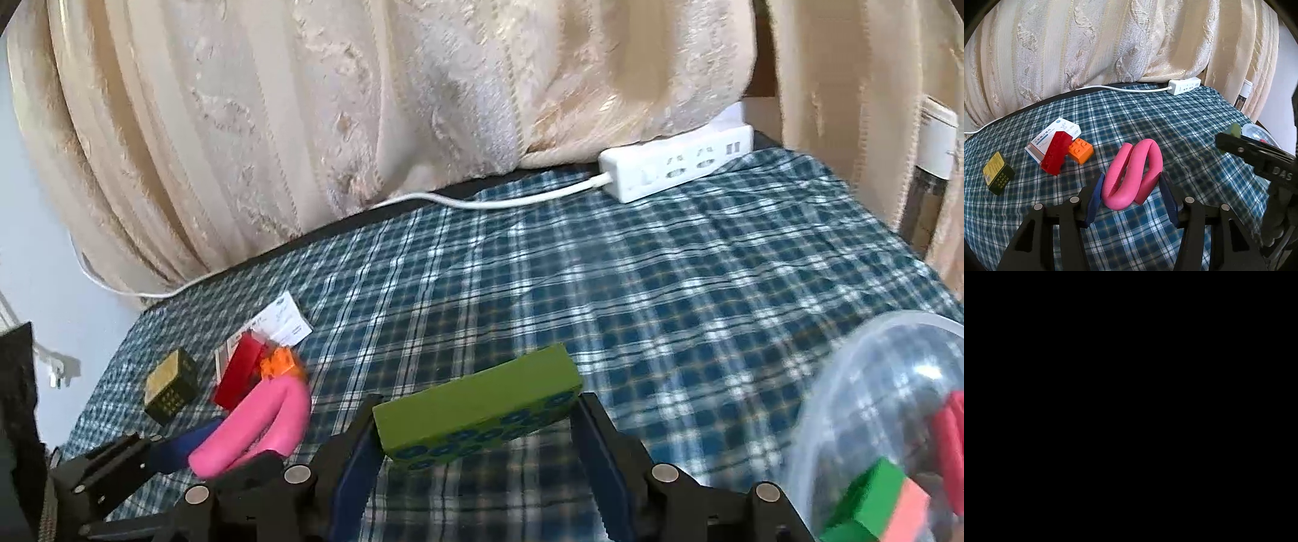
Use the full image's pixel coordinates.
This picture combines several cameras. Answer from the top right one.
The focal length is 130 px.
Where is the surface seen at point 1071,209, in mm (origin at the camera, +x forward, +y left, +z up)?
(63, 36, -42)

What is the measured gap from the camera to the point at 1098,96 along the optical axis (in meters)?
0.342

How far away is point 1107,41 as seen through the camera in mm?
260

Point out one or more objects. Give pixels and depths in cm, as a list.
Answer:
- cream curtain (1110, 42): 25.9 cm
- orange brick (1080, 151): 17.9 cm
- plaid-covered tabletop (1183, 133): 24.5 cm
- white power strip (1184, 88): 38.0 cm
- red brick (1057, 156): 15.7 cm
- white medicine box (1043, 137): 19.4 cm

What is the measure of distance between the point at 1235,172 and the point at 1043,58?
53.8 cm

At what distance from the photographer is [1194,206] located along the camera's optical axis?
0.066 meters

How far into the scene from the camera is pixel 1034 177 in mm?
159

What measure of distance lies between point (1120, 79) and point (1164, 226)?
39.1cm

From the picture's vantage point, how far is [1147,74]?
0.380m

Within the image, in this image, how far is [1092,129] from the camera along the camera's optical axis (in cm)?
24.3

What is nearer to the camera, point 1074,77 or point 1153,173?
point 1153,173

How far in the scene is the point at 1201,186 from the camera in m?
0.162

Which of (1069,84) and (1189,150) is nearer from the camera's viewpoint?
(1189,150)

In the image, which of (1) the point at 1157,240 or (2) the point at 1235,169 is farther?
(2) the point at 1235,169

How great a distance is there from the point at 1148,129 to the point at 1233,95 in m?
0.552

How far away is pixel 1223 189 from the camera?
0.156 meters

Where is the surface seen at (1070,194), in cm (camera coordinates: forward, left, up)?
(14.9, 8.2, -7.3)

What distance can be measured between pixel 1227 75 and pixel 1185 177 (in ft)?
1.924
